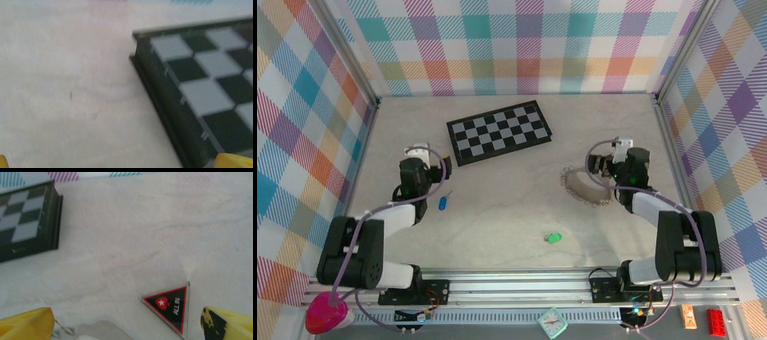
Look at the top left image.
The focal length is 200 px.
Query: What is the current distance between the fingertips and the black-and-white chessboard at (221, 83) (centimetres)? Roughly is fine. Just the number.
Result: 18
